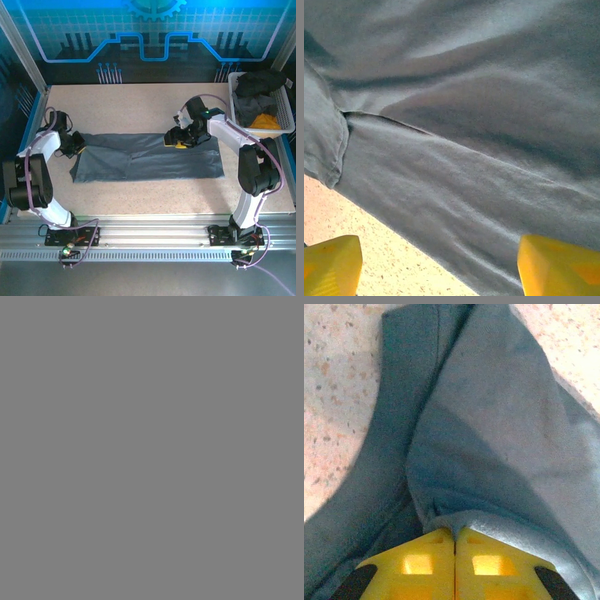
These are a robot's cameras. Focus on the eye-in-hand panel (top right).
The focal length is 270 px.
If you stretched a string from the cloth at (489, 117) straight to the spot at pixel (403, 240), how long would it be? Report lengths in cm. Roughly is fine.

15 centimeters.

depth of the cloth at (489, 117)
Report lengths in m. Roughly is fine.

0.18 meters.

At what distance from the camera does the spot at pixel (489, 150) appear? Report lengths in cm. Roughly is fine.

19 centimeters.

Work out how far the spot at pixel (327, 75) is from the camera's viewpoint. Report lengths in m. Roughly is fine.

0.26 meters.

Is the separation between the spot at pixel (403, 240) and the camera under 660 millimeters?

Yes.

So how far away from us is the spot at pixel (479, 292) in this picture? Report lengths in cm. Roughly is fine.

22 centimeters.

